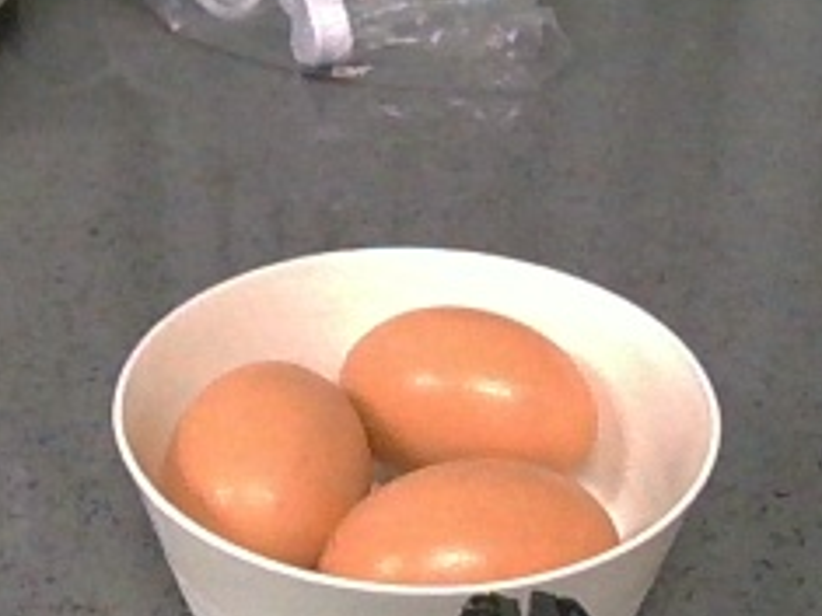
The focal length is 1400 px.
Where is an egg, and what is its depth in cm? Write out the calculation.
Position in the image: (463, 519)
Edges: (344, 521), (610, 521)
Apparent size = 610 − 344 = 266 px
True size ≈ 4.9 cm
Depth = focal length × true size / apparent size = 1400 × 4.9 / 266 = 25.8 cm
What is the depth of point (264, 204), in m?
0.46
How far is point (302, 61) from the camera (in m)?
0.56
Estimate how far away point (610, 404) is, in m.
0.30
